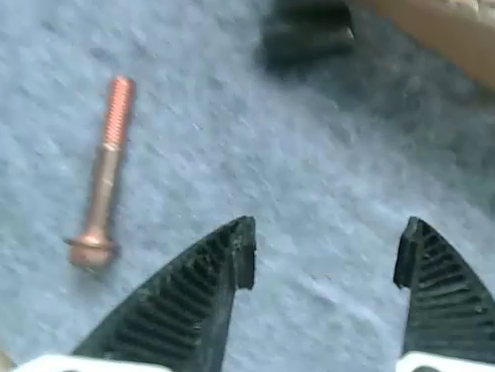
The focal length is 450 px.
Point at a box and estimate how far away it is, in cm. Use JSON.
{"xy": [480, 55], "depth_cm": 15.1}
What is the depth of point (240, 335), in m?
0.175
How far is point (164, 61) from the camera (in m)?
0.188
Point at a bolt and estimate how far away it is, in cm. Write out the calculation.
Location: (102, 175)
Edges: (88, 268), (111, 80)
Apparent size = sqrt((111 - 88)^2 + (268 - 80)^2) = 189 px
True size: about 7.6 cm
Distance from the camera = focal length * true size / apparent size = 450 * 7.6 / 189 = 18.1 cm
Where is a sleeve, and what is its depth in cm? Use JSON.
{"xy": [308, 30], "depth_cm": 16.8}
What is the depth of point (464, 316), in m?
0.088
